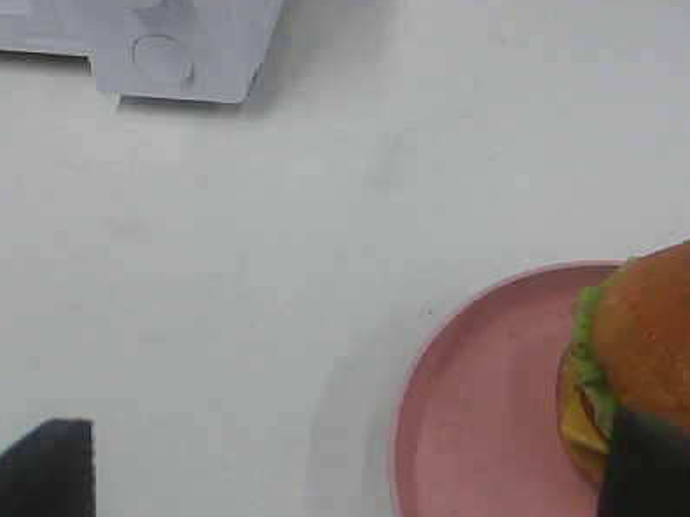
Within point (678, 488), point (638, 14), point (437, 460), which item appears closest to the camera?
point (678, 488)

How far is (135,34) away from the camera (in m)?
0.500

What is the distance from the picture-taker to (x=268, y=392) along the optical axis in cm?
41.7

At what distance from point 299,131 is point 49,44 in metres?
0.155

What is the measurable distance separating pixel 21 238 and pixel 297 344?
0.568 ft

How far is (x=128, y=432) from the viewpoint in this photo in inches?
15.97

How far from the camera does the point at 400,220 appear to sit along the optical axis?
48.7 cm

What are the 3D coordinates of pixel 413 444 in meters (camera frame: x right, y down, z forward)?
(0.030, 0.083, 0.388)

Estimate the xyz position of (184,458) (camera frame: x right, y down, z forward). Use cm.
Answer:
(-7.3, 9.1, 39.6)

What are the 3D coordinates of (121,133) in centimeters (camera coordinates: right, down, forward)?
(-13.8, -7.7, 54.0)

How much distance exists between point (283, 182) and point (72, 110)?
0.501ft

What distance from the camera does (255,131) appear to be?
1.766 ft

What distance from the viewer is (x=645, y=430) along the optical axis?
10.9cm

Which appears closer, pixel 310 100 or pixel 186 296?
pixel 186 296

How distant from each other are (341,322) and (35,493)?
13.65 inches

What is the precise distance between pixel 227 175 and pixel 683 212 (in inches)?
10.25

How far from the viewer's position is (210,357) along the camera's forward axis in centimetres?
43.1

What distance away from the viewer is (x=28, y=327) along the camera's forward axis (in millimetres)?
446

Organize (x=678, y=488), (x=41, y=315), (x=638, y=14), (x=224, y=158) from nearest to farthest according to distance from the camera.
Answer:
(x=678, y=488), (x=41, y=315), (x=224, y=158), (x=638, y=14)

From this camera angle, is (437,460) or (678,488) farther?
(437,460)

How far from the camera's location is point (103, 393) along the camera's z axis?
42.0 centimetres

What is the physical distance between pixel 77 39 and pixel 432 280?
0.251m

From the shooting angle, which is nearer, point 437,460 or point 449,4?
point 437,460
